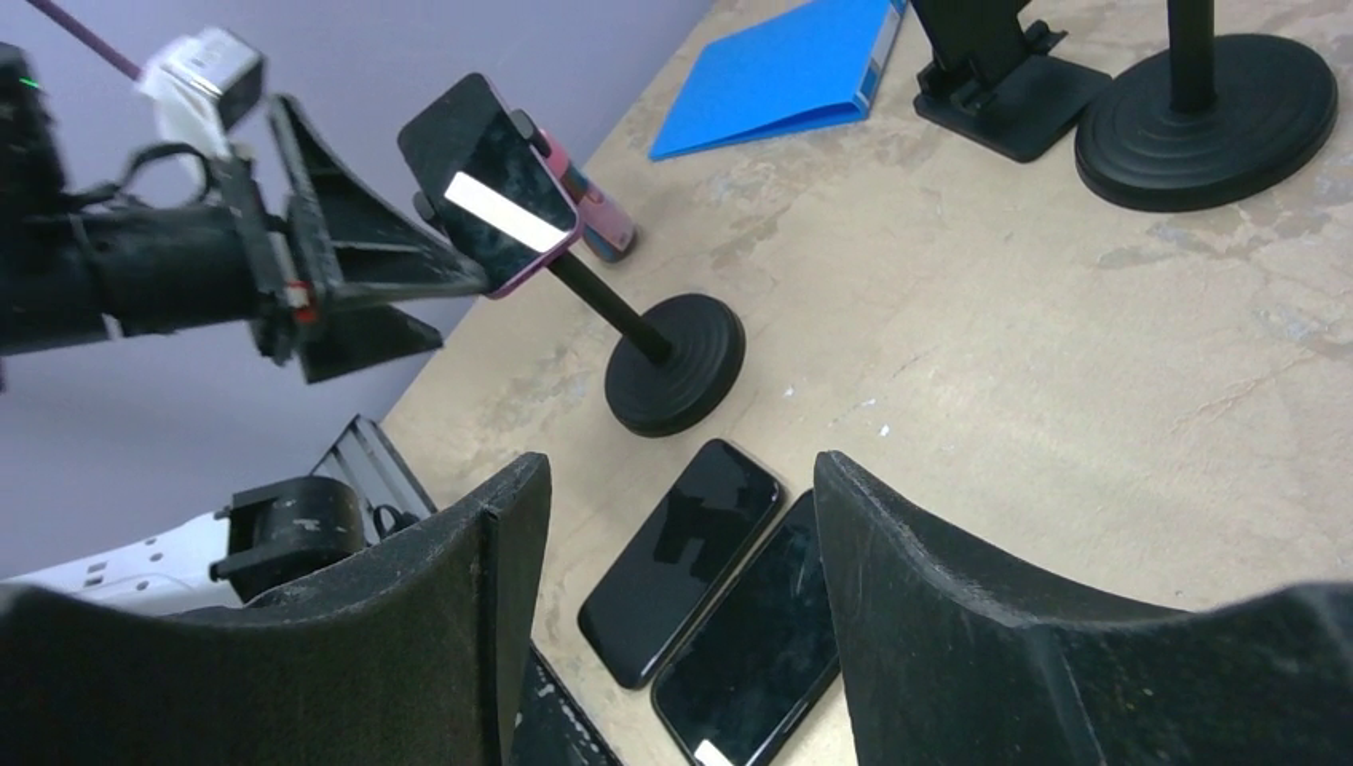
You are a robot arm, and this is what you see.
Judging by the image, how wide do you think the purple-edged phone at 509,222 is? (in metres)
approximately 0.069 m

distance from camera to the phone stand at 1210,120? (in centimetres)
approximately 34.9 cm

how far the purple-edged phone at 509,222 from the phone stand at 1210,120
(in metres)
approximately 0.368 m

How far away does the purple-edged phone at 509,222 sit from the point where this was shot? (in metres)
approximately 0.381 m

